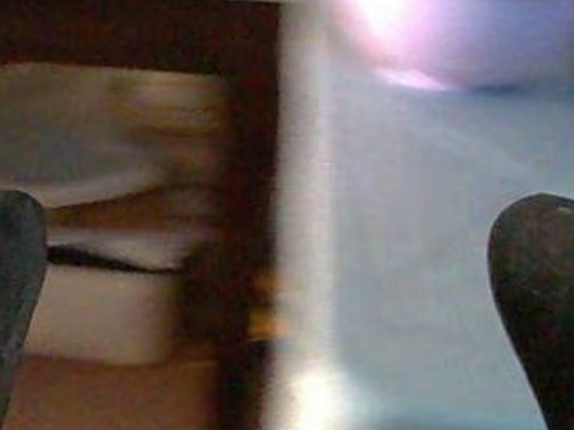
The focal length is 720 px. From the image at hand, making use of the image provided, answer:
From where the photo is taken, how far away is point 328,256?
25.2cm

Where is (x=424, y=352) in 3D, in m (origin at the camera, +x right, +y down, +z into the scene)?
(0.039, 0.040, 0.212)

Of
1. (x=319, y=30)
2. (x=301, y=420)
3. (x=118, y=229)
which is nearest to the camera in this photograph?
(x=301, y=420)

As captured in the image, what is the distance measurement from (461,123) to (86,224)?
0.721 meters

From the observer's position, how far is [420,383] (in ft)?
0.658

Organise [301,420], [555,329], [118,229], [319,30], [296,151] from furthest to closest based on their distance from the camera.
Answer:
[118,229] > [319,30] > [296,151] > [301,420] > [555,329]

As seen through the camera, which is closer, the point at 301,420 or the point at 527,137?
the point at 301,420

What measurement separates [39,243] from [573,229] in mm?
69

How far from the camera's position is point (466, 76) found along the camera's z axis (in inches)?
13.38

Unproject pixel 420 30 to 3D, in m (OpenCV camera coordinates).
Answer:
(0.061, -0.084, 0.329)

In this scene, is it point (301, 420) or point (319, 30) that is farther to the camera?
point (319, 30)

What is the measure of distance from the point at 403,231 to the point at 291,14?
32.9 cm

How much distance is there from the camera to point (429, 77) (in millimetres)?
348

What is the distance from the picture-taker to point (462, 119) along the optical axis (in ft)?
1.142

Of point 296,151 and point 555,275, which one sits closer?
point 555,275

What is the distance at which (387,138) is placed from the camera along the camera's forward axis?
0.330 metres

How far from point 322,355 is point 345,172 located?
0.112 m

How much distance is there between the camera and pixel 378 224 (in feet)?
0.886

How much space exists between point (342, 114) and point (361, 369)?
17.2 centimetres

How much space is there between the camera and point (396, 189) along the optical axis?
29.3cm

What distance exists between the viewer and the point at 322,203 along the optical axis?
11.10 inches

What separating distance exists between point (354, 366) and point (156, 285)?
0.808 metres

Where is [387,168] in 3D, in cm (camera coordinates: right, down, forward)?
(4.2, -2.0, 30.7)
